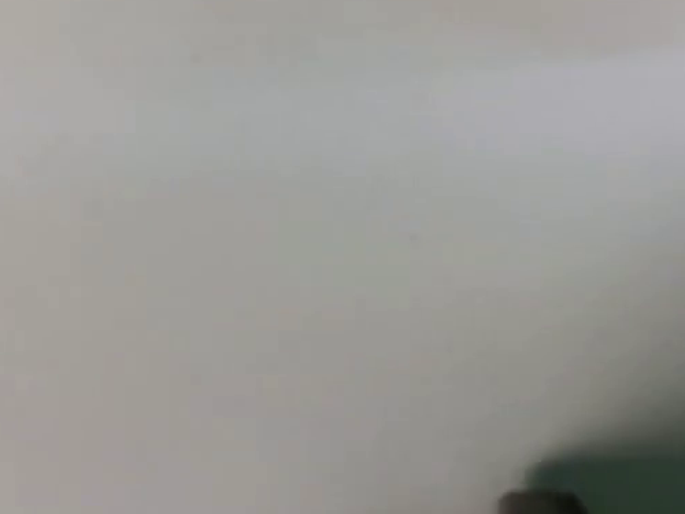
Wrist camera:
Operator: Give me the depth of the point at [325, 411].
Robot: 12 centimetres
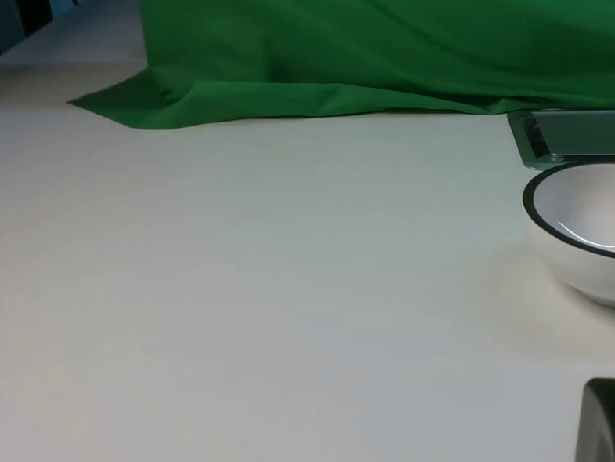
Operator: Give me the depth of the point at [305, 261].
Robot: 44 centimetres
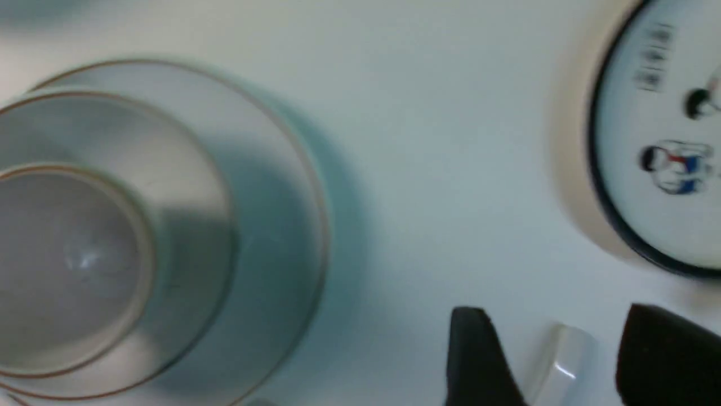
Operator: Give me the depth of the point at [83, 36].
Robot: 24 centimetres
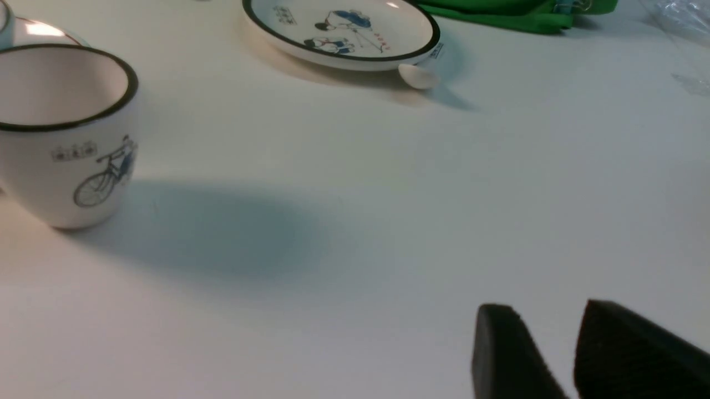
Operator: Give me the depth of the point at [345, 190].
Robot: 33 centimetres
